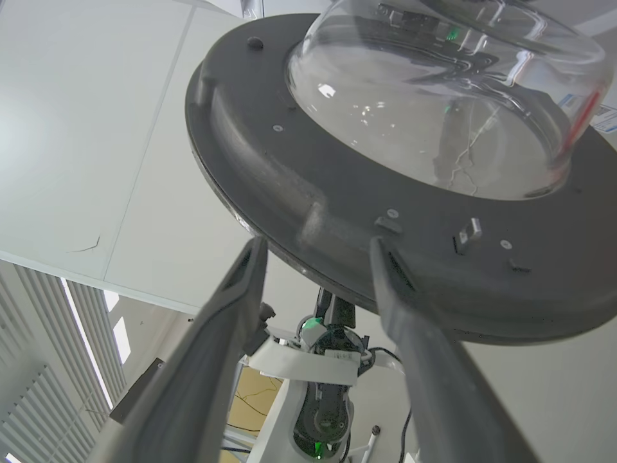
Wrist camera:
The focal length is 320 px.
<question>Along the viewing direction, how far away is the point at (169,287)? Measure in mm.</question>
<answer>1129</answer>
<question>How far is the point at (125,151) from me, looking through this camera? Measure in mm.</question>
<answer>1185</answer>
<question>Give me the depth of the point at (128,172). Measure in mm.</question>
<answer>1180</answer>
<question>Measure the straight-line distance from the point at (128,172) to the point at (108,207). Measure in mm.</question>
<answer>147</answer>
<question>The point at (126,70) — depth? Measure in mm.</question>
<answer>1211</answer>
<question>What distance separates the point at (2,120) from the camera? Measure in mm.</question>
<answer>1160</answer>
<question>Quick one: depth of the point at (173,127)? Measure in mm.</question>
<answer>1202</answer>
